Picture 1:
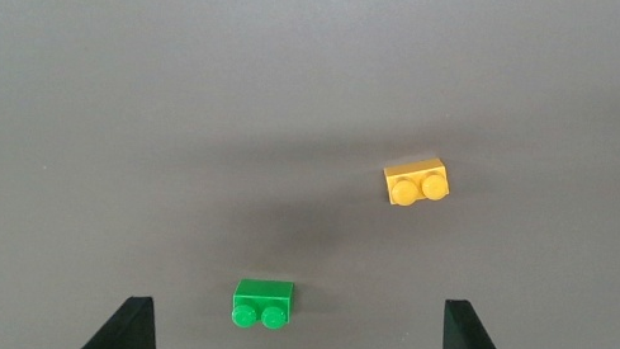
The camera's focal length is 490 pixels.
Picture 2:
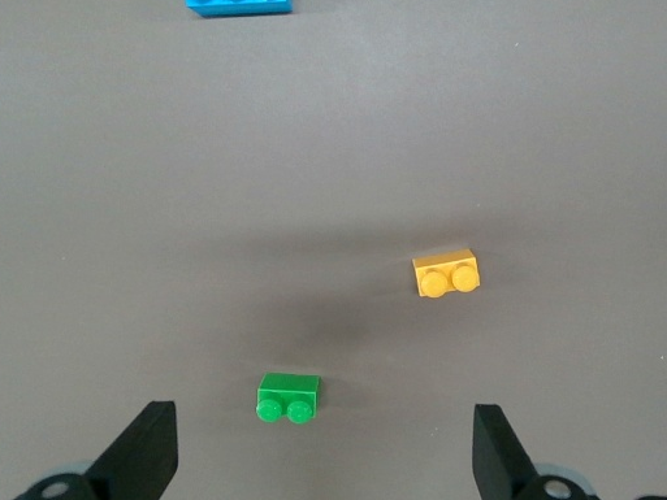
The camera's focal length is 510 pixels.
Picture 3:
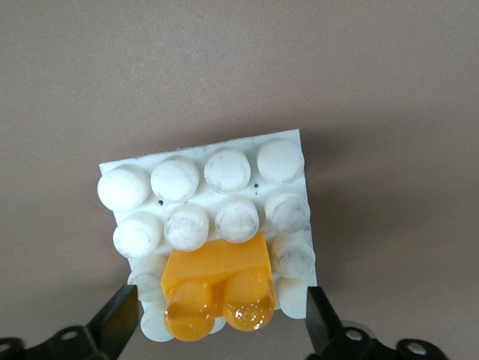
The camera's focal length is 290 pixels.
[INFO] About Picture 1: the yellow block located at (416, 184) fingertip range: 36cm.
